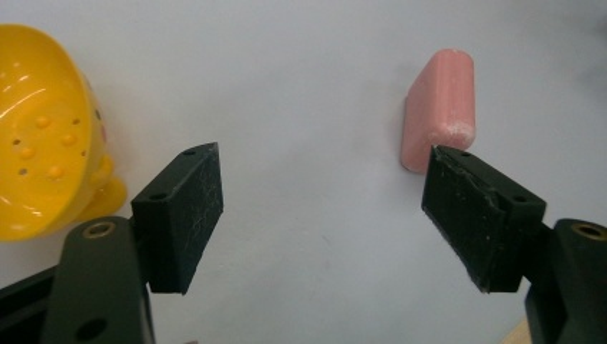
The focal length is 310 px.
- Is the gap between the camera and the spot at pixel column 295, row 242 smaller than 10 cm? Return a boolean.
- false
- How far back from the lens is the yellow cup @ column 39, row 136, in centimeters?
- approx. 18.2 cm
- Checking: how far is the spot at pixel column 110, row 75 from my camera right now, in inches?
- approx. 9.1 in
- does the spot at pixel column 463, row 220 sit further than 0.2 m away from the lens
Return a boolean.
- false
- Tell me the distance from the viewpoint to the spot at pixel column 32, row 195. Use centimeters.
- approx. 16.7 cm
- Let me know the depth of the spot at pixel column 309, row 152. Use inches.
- approx. 8.9 in
